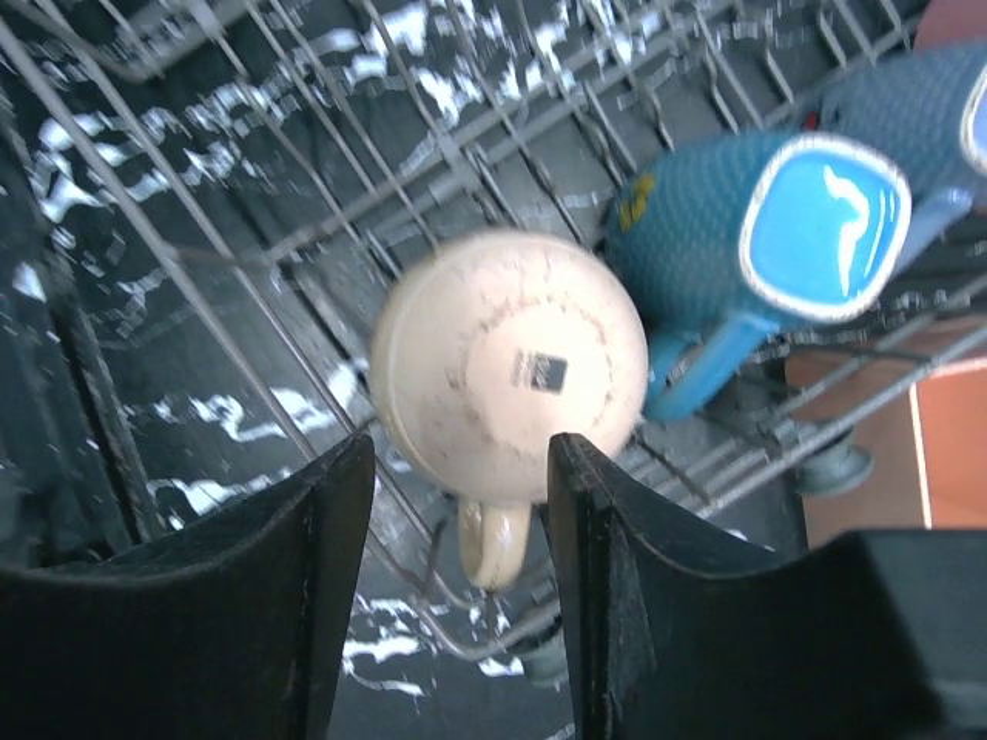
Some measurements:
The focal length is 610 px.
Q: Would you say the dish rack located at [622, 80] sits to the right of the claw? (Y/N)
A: Y
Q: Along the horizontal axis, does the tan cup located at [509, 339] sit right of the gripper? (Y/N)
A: Y
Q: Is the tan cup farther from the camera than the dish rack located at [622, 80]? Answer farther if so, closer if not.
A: closer
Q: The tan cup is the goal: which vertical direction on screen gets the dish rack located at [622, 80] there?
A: down
